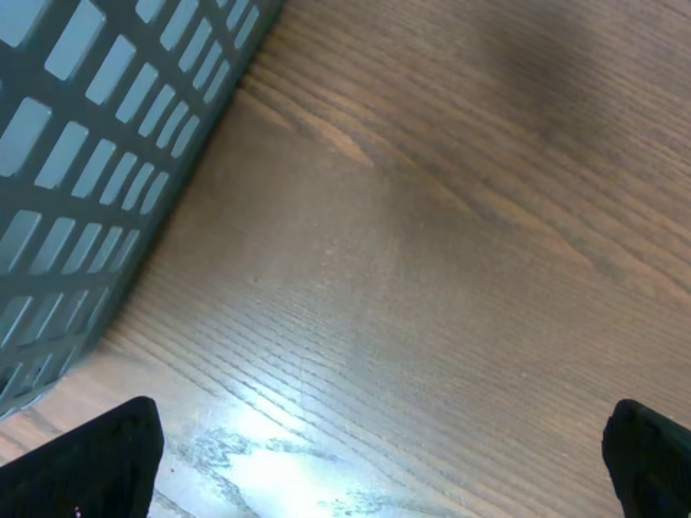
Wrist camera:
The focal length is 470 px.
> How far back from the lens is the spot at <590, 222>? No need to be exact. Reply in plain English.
The range from the camera to the spot at <590, 222> is 30 cm.
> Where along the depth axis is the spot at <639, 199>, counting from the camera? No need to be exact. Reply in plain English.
Seen from the camera, the spot at <639, 199> lies at a depth of 30 cm.
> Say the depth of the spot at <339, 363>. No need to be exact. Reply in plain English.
From where the picture was taken, the spot at <339, 363> is about 31 cm away.
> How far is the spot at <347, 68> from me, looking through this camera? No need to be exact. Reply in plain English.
The z-distance from the camera to the spot at <347, 68> is 32 cm.
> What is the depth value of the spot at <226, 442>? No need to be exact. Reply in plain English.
The spot at <226, 442> lies at roughly 31 cm from the camera.
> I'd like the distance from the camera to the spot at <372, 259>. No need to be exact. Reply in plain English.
Relative to the camera, the spot at <372, 259> sits at a depth of 31 cm.
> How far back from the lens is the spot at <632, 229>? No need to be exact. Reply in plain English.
The distance between the lens and the spot at <632, 229> is 30 cm.
